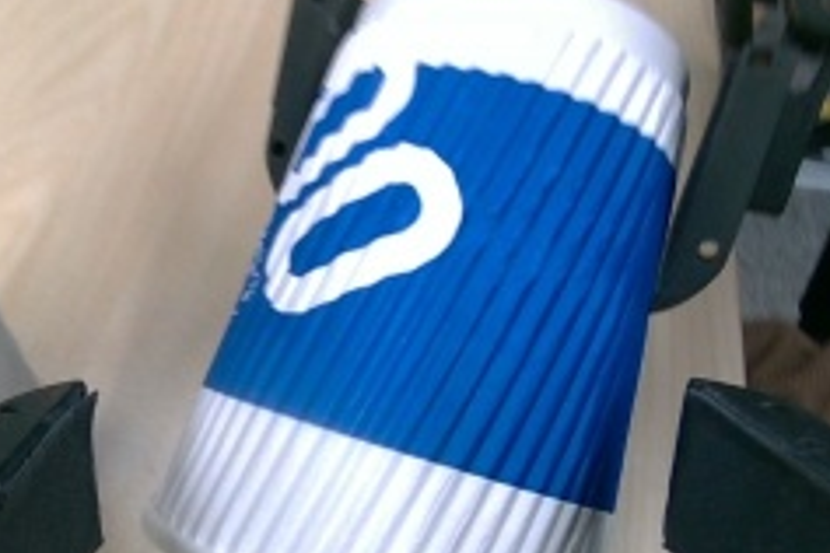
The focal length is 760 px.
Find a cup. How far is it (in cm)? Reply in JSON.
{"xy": [386, 495], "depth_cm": 9.6}
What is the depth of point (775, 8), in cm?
10.5
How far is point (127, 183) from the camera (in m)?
0.267
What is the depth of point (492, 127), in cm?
10.3
